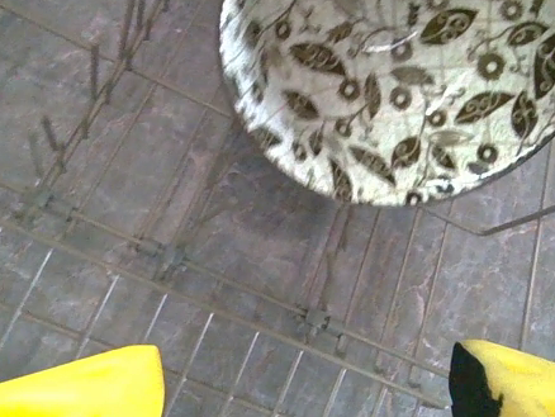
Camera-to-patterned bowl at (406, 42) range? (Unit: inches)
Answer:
7.2 inches
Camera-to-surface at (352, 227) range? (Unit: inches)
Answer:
15.3 inches
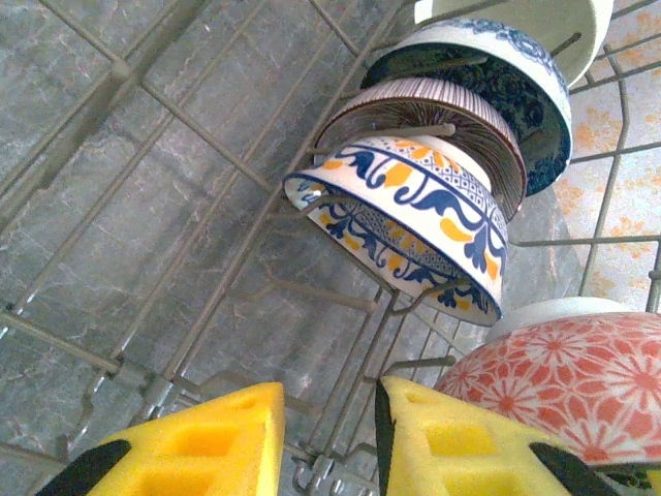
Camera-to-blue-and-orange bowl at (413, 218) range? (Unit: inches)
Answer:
5.7 inches
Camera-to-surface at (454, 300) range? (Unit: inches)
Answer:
8.8 inches
